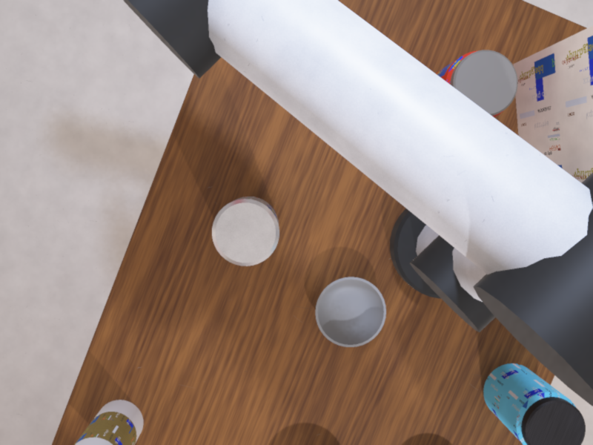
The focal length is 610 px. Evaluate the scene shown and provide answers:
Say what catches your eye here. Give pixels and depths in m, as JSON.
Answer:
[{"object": "bowl", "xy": [350, 311], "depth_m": 0.786}, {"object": "can", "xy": [246, 231], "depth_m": 0.668}, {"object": "jar", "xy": [532, 407], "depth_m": 0.677}]

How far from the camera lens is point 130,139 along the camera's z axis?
5.073ft

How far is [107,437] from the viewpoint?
0.678 metres

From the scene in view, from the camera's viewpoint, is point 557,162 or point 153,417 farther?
point 153,417

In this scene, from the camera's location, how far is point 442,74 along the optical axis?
69.3 centimetres

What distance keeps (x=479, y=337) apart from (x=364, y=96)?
536 millimetres

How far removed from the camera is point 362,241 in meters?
0.784

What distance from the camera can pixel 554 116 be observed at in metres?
0.679

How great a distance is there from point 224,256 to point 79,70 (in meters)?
1.062

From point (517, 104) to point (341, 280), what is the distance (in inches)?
12.41

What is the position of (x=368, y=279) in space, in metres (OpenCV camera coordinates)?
(0.093, 0.073, 0.788)

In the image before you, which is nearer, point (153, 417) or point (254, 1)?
point (254, 1)

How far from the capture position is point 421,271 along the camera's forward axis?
602mm

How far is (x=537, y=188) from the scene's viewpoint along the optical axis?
1.092 feet

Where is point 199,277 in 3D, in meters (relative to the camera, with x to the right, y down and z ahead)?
(-0.123, 0.069, 0.779)

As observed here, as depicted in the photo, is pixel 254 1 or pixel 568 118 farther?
pixel 568 118

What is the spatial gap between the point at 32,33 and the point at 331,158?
43.03 inches

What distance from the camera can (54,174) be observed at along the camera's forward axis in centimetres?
154.5
